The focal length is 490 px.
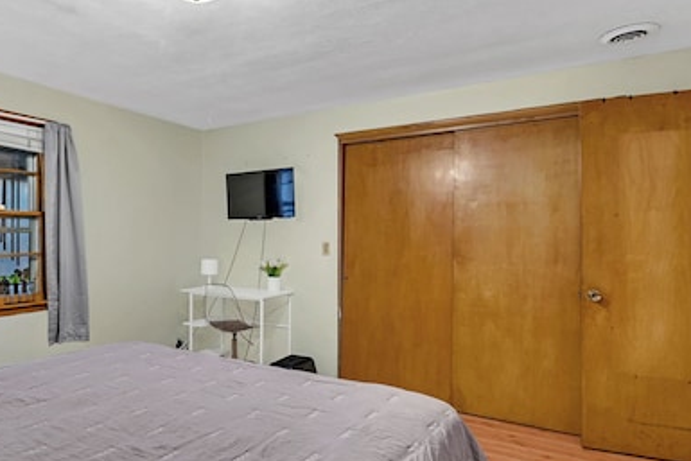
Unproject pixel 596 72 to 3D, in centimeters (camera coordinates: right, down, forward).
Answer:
(155, -101, 345)

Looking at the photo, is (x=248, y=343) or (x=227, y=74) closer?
(x=227, y=74)

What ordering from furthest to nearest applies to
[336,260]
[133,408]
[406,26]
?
[336,260]
[406,26]
[133,408]

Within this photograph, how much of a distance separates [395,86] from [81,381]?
288 centimetres

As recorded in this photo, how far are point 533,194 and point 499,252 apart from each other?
1.49 feet

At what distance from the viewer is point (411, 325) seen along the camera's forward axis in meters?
3.95

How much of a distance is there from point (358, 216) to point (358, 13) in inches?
76.5

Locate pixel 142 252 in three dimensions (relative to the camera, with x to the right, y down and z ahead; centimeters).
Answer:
(-181, 19, 407)

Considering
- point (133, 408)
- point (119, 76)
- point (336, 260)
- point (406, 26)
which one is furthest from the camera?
point (336, 260)

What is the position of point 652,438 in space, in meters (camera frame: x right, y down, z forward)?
(1.75, 1.23, 3.20)

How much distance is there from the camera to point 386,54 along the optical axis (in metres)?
3.04

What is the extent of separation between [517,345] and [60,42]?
11.6ft

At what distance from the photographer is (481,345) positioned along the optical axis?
3.74 m

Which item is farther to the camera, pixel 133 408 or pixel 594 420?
pixel 594 420

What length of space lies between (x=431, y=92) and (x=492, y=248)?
1.25m

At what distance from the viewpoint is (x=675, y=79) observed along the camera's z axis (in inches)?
130

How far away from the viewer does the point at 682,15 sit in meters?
2.76

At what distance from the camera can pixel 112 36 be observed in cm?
251

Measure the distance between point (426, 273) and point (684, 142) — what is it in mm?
1722

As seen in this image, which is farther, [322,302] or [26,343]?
[322,302]

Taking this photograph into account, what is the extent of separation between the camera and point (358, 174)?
164 inches

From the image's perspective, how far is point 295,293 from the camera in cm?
433

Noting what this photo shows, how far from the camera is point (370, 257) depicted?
410 cm
